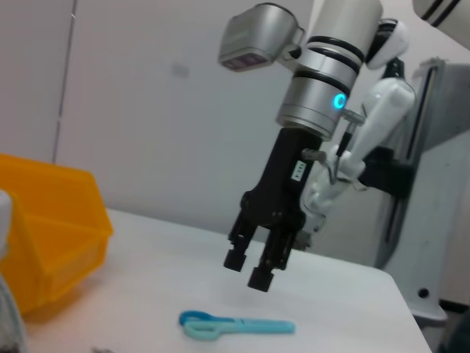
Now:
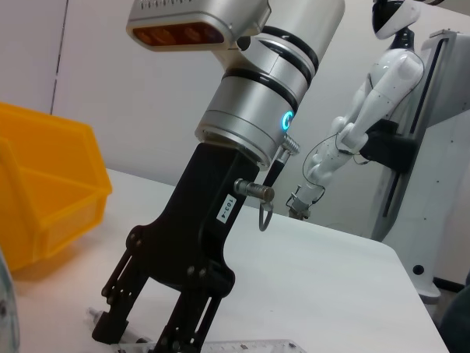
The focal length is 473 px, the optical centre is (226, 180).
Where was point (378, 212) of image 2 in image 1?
[380, 238]
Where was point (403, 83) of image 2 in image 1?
[396, 111]
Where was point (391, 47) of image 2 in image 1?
[382, 77]
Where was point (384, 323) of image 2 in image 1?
[377, 351]
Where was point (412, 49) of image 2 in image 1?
[402, 78]
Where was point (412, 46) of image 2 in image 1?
[403, 75]
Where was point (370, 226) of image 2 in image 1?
[373, 252]
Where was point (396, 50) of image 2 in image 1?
[387, 79]
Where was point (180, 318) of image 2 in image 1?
moved
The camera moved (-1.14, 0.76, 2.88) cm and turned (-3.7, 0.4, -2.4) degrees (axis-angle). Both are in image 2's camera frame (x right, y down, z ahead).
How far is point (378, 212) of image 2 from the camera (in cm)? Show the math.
Match in image 1: (380, 238)
Lens distortion: small
With the camera's turn undone = (380, 238) rotated by (3.7, -0.4, 2.4) degrees = (374, 213)
Shift in x = 374 - 378 = -4 px, too small to triangulate
Estimated depth ≈ 201.3 cm
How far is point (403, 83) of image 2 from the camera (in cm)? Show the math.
Match in image 1: (396, 111)
Lens distortion: small
With the camera's turn undone = (396, 111) rotated by (3.7, -0.4, 2.4) degrees = (398, 87)
Shift in x = 398 - 403 = -5 px, too small to triangulate
Estimated depth ≈ 176.6 cm
